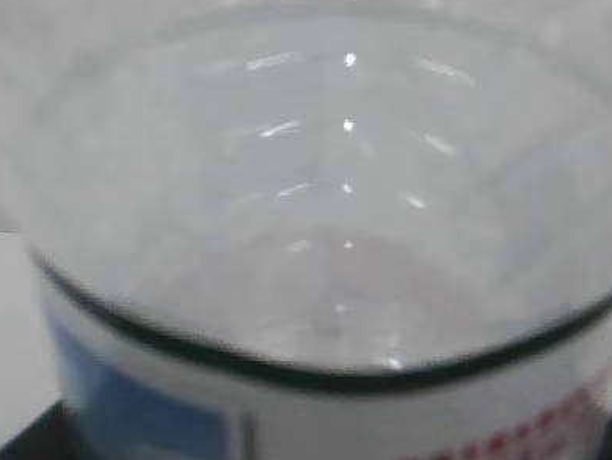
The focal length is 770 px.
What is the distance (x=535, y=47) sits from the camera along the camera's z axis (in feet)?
1.135

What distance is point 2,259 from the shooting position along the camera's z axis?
436 millimetres

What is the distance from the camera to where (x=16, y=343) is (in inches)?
15.19

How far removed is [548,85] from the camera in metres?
0.347

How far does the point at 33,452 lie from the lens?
0.085 metres

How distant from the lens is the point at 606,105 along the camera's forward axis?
0.352 metres

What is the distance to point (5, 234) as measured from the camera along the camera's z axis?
1.489 feet
